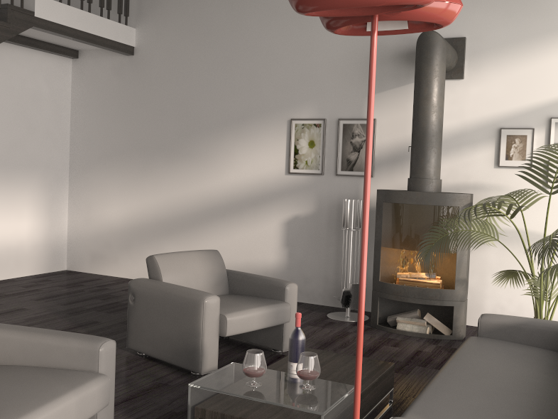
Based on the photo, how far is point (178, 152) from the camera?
23.9 feet

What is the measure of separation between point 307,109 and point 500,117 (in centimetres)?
192

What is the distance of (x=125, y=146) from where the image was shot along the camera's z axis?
7.63 meters

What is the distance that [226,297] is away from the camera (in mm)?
4711

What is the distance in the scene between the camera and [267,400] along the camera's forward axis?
2.76 m

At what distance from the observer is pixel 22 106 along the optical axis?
7.34 m

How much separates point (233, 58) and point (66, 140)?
101 inches

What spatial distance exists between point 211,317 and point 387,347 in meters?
1.65

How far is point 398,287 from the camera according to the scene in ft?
17.8

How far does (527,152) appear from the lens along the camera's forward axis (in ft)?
18.3

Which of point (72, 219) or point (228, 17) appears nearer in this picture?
point (228, 17)

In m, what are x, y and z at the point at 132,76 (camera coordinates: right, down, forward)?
(-1.76, -1.60, 7.55)

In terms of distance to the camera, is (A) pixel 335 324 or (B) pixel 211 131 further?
(B) pixel 211 131

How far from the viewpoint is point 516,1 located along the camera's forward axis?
5583 millimetres

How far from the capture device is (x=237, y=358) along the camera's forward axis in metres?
4.54

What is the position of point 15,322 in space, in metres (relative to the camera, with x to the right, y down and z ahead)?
(-2.21, 0.95, 5.33)

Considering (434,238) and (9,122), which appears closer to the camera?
(434,238)

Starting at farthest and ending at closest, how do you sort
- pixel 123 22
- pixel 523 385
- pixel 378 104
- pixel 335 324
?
pixel 123 22 → pixel 378 104 → pixel 335 324 → pixel 523 385

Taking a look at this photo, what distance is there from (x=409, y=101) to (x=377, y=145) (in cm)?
52

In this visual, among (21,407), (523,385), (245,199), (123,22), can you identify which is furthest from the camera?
(123,22)

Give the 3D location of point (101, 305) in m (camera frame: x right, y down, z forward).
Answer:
(-1.71, 0.93, 6.11)

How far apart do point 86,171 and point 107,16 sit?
193 cm

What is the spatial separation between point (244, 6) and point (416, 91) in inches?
95.9
